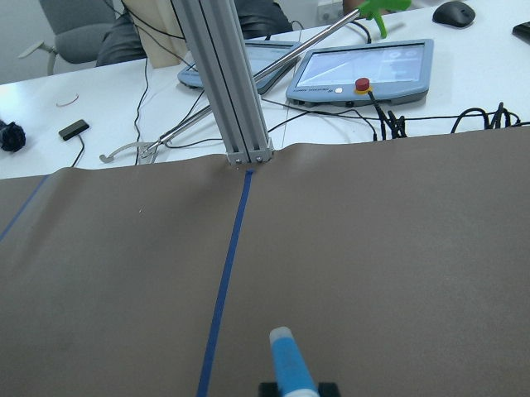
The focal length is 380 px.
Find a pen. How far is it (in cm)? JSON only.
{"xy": [290, 364], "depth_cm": 17.5}
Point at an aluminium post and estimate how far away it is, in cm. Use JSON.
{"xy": [236, 98], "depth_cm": 50.8}
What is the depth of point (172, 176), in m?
0.612
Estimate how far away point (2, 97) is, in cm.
134.3
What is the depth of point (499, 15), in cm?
93.7
